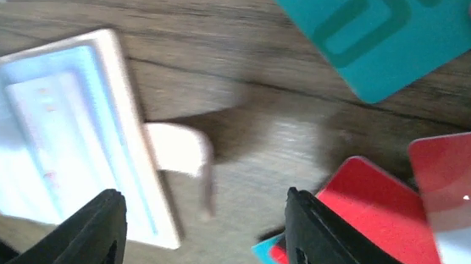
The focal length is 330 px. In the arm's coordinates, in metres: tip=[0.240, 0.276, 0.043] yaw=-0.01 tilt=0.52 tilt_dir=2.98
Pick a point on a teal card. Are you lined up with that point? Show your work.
Teal card: at (385, 31)
Going straight down, the gripper lands at: (248, 159)
Gap right in the picture ≈ 0.036 m
Gap up in the picture ≈ 0.050 m
Picture right, in the arm's axes = (cos(yaw), sin(yaw)) = (cos(-0.01), sin(-0.01)) = (1.000, -0.010)
Picture up, in the arm's axes = (-sin(yaw), cos(yaw)) = (0.010, 1.000)
Move = gap right · picture right + gap up · picture up = 0.036 · (1.000, -0.010) + 0.050 · (0.010, 1.000) = (0.036, 0.050) m
Goal = tip + move = (0.240, 0.276) + (0.036, 0.050) = (0.276, 0.326) m
Length of the move = √(0.036² + 0.050²) = 0.062 m
Lined up (within 0.02 m)? 0.062 ≥ 0.02, so no
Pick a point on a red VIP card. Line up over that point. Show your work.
Red VIP card: at (442, 160)
Going straight down, the gripper lands at: (248, 159)
Gap right in the picture ≈ 0.055 m
Gap up in the picture ≈ 0.020 m
Picture right, in the arm's axes = (cos(yaw), sin(yaw)) = (cos(-0.01), sin(-0.01)) = (1.000, -0.010)
Picture up, in the arm's axes = (-sin(yaw), cos(yaw)) = (0.010, 1.000)
Move = gap right · picture right + gap up · picture up = 0.055 · (1.000, -0.010) + 0.020 · (0.010, 1.000) = (0.055, 0.019) m
Goal = tip + move = (0.240, 0.276) + (0.055, 0.019) = (0.295, 0.295) m
Length of the move = √(0.055² + 0.019²) = 0.058 m
Already lined up (within 0.02 m)? 0.058 ≥ 0.02, so no
